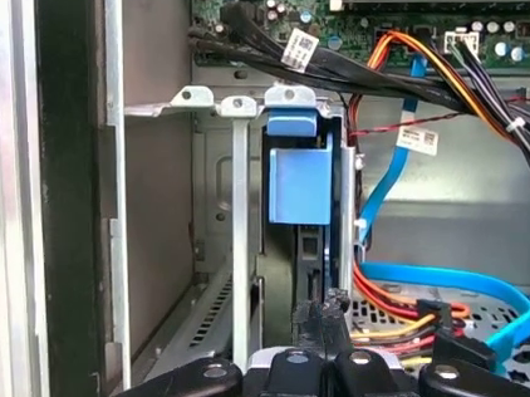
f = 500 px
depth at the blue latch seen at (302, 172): 17.2 cm.
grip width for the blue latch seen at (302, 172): 2.2 cm.
